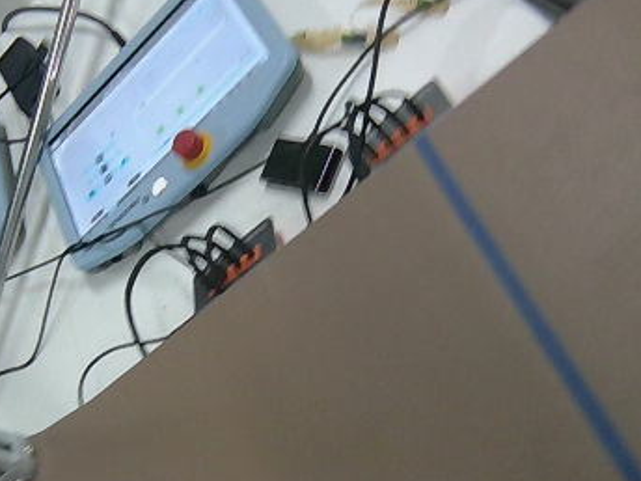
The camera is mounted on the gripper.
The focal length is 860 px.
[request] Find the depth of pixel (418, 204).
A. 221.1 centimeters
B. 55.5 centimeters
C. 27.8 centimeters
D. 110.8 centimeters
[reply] B
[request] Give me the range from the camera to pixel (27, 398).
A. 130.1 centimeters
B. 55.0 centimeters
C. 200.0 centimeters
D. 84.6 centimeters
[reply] D
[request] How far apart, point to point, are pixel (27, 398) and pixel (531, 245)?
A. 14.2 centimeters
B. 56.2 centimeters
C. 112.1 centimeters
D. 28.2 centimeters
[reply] B
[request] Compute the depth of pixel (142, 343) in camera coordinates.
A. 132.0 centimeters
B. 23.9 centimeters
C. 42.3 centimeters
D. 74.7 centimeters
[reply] D
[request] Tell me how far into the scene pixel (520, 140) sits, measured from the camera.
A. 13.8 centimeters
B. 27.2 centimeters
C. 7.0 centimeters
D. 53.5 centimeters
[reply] D
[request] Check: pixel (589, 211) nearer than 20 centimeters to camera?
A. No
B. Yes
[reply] A
